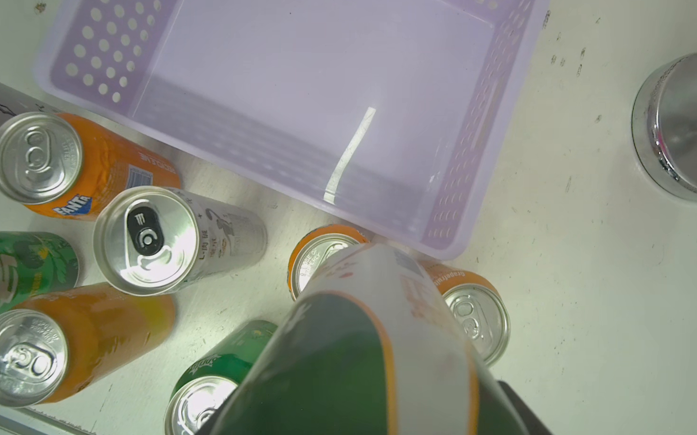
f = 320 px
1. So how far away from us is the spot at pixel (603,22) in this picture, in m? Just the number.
0.355
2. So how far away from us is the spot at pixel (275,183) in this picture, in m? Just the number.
0.235
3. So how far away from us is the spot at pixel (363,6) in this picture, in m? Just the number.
0.330
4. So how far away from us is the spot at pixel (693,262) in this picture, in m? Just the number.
0.348
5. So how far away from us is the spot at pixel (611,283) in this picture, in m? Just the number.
0.339
